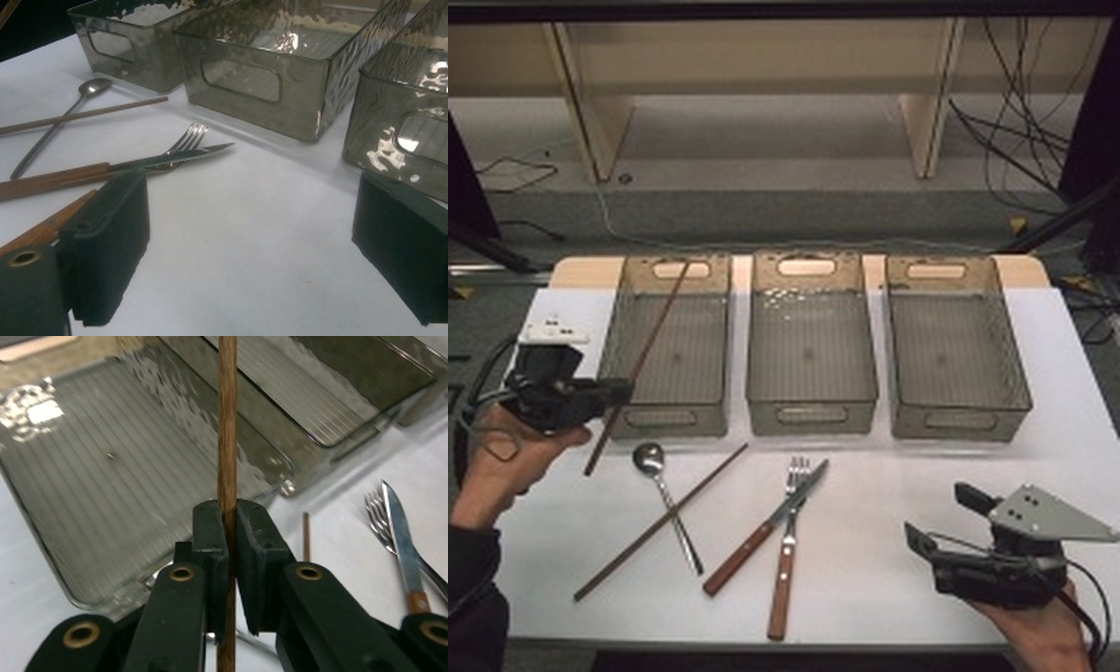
depth of pixel column 10, row 658
Measure in inches. Tell me briefly.
That's 7.4 inches.
depth of the thin brown wooden chopstick at pixel column 226, row 420
Measure in inches. Tell me briefly.
That's 3.4 inches.
depth of pixel column 37, row 597
Measure in inches. Tell me briefly.
That's 8.2 inches.
depth of pixel column 112, row 543
Measure in inches. Tell me briefly.
That's 9.2 inches.
